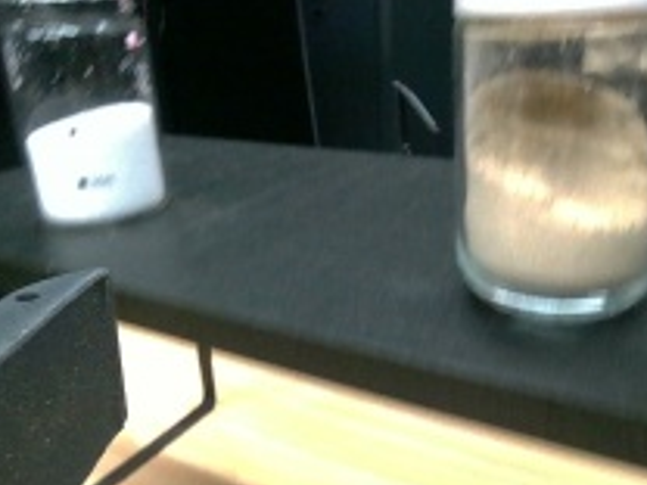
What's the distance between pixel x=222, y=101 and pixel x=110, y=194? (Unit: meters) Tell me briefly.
approx 1.07 m
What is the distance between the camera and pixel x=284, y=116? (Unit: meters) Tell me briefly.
1.43 m from the camera.
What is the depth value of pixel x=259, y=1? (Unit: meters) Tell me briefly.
Somewhere near 1.33 m.
